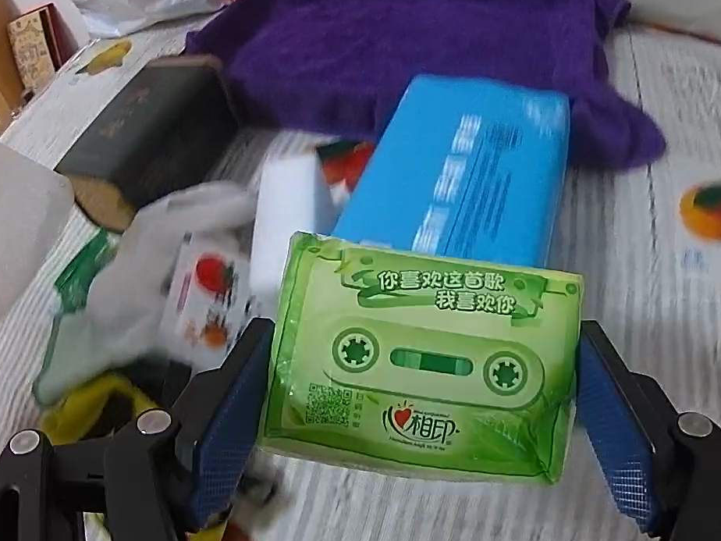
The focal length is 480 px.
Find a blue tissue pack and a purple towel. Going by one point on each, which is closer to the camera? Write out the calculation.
Blue tissue pack: at (470, 171), depth ≈ 20.4 cm
Purple towel: at (416, 46), depth ≈ 38.0 cm
Depths: 20.4 < 38.0
Closer: blue tissue pack
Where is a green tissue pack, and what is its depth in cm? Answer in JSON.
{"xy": [424, 358], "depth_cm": 9.9}
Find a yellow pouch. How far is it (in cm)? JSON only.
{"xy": [96, 405], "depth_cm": 16.9}
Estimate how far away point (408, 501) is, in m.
0.169
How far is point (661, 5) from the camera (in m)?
0.367
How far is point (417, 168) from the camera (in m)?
0.211
